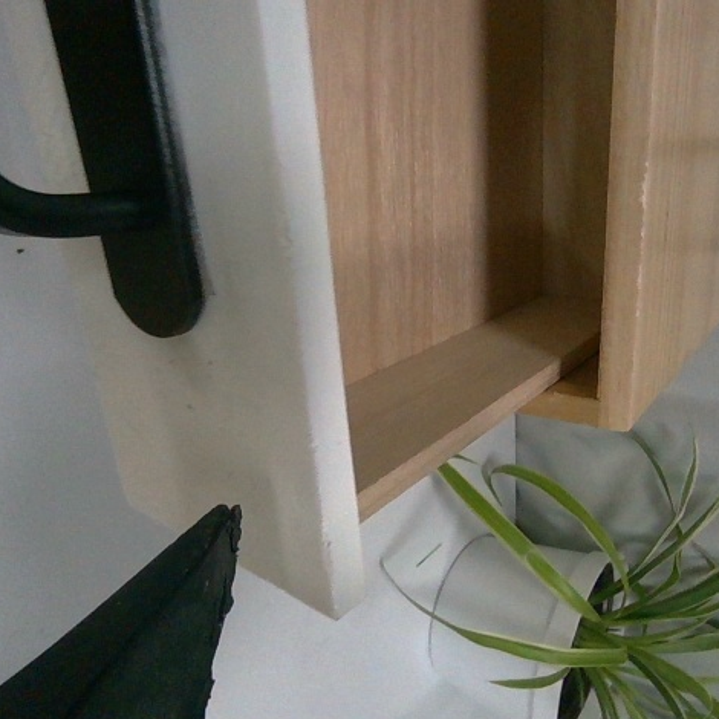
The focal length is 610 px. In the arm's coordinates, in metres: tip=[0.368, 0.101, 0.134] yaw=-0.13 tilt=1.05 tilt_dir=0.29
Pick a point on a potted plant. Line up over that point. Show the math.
Potted plant: at (597, 614)
Going straight down, the gripper lands at: (238, 455)
Gap right in the image: about 0.359 m
Gap up in the image: about -0.218 m
Image right, in the arm's axes = (cos(yaw), sin(yaw)) = (cos(-0.13), sin(-0.13)) = (0.992, -0.130)
Image up, in the arm's axes = (-sin(yaw), cos(yaw)) = (0.130, 0.992)
Move = gap right * image right + gap up * image up = 0.359 * (0.992, -0.130) + (-0.218) * (0.130, 0.992) = (0.328, -0.263) m
New position = tip + move = (0.368, 0.101) + (0.328, -0.263) = (0.696, -0.162) m
Length of the move = sqrt(0.328^2 + (-0.263)^2) = 0.420 m
Lined up before the move (within 0.02 m)? 0.420 >= 0.02, so no
